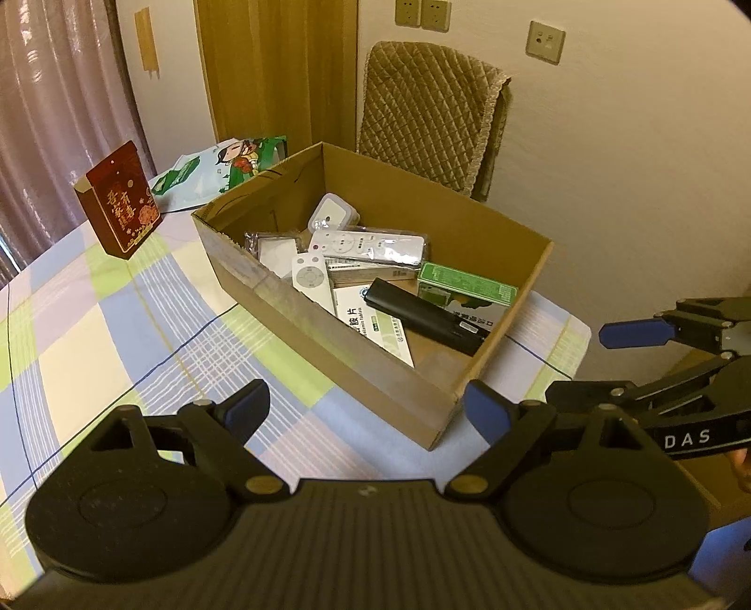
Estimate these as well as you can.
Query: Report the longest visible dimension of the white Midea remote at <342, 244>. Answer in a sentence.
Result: The span of the white Midea remote at <342, 244> along its longest direction is 14.5 cm.
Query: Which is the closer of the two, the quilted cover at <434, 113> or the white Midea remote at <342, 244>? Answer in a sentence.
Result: Between the quilted cover at <434, 113> and the white Midea remote at <342, 244>, the lens is nearest to the white Midea remote.
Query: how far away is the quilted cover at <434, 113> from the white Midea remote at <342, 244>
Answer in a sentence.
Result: The segment joining the white Midea remote at <342, 244> and the quilted cover at <434, 113> has a length of 58.2 cm.
